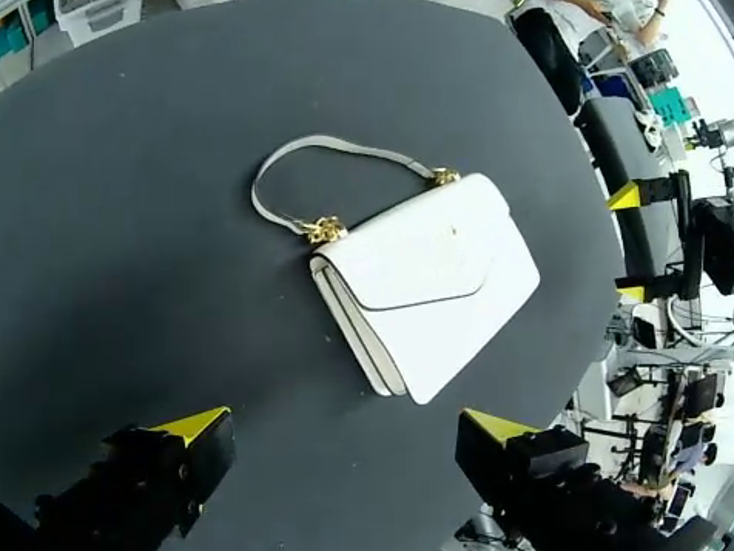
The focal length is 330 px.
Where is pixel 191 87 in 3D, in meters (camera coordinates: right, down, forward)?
(-0.157, -0.180, 0.235)

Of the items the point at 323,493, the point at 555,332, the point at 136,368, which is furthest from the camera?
the point at 555,332

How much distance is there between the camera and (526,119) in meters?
0.472

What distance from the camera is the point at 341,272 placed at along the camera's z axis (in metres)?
0.219

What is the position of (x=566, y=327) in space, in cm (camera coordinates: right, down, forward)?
(30.5, 7.2, 42.5)

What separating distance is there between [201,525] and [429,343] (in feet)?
0.793

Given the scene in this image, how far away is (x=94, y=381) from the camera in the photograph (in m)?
0.170

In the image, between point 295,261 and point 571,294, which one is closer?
point 295,261

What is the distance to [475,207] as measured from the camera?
28.6 cm

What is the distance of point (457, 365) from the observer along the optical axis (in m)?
0.245

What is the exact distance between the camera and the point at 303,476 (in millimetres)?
230

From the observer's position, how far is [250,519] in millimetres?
202

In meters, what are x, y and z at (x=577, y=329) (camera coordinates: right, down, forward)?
(0.341, 0.079, 0.442)

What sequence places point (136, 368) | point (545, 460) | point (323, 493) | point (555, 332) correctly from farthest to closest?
point (555, 332)
point (323, 493)
point (136, 368)
point (545, 460)

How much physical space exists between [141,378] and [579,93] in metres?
1.805

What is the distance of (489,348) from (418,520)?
20.6cm

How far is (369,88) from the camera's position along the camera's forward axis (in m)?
0.322

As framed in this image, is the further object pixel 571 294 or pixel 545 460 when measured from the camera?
pixel 571 294

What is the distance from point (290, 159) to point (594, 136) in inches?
41.44

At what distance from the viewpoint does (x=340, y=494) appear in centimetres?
24.1

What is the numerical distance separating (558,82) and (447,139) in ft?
4.561

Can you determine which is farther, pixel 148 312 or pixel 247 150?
pixel 247 150

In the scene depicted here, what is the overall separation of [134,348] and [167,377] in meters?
0.033
